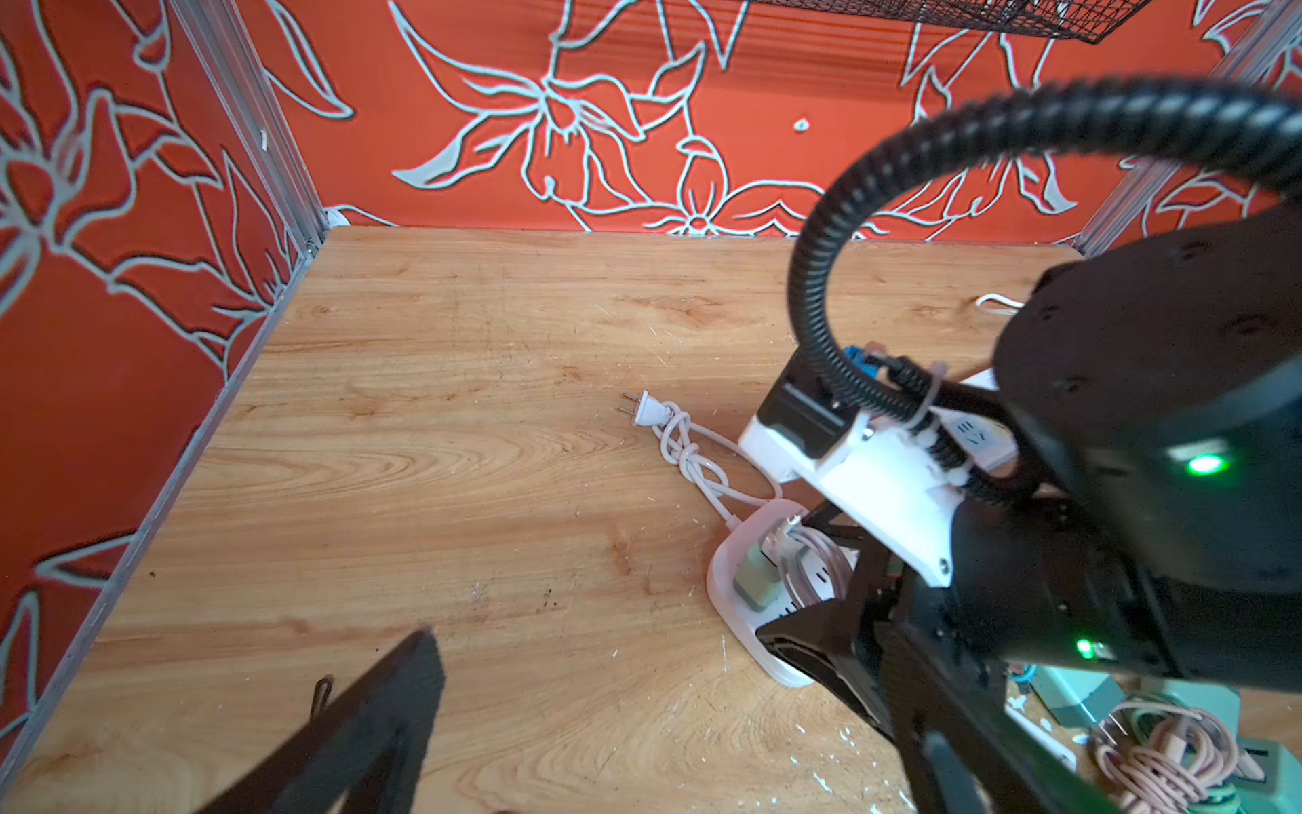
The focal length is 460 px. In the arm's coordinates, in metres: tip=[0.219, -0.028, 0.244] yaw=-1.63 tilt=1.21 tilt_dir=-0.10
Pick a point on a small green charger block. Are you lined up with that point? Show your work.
Small green charger block: pixel (757, 580)
Spot straight below the gripper: (618, 778)
Gap right in the image ≈ 0.087 m
Gap up in the image ≈ 0.094 m
Image right, in the arm's axes = (cos(yaw), sin(yaw)) = (cos(-1.63), sin(-1.63)) = (-0.059, -0.998)
Image up, in the arm's axes = (-sin(yaw), cos(yaw)) = (0.998, -0.059)
Move = gap right × image right + gap up × image up = 0.087 × (-0.059, -0.998) + 0.094 × (0.998, -0.059) = (0.089, -0.092) m
New position = tip + move = (0.219, -0.028) + (0.089, -0.092) = (0.308, -0.120) m
Length of the move = √(0.089² + (-0.092)²) = 0.128 m
Lined up (within 0.02 m)? 0.128 ≥ 0.02, so no
